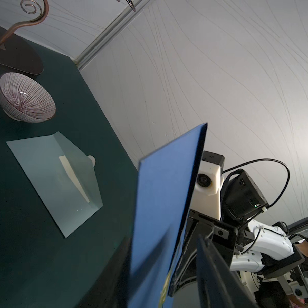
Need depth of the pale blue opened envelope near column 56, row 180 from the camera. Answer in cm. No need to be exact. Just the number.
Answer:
39
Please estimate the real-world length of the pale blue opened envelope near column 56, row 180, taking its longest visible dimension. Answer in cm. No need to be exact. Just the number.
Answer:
22
